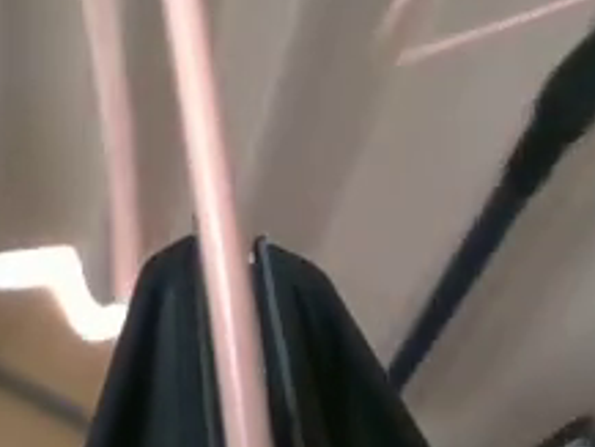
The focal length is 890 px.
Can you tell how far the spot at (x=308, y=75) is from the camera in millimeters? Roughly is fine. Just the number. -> 917
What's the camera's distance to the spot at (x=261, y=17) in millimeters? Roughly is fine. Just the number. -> 890
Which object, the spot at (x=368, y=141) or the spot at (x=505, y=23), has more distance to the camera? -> spot at (x=368, y=141)
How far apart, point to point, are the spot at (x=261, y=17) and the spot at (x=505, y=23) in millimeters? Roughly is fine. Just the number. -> 227
